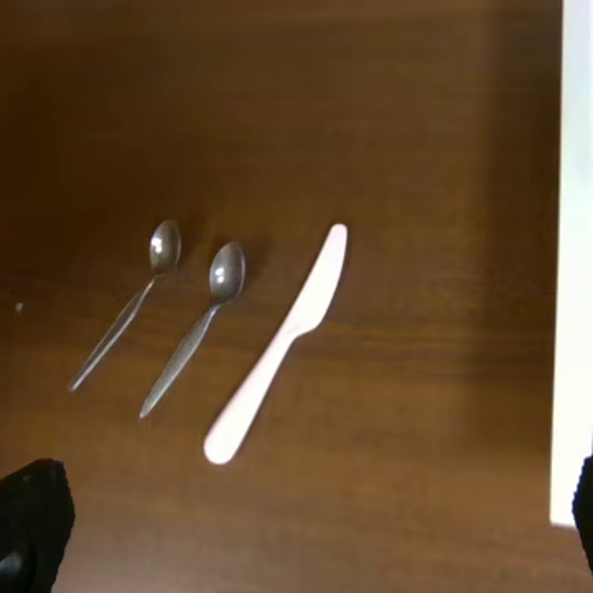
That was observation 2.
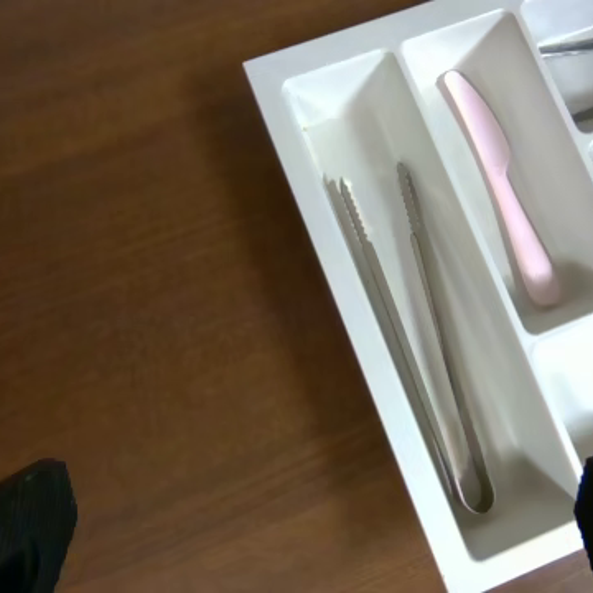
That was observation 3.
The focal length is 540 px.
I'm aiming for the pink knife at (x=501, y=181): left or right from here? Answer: right
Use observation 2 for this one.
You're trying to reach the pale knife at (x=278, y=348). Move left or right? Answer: left
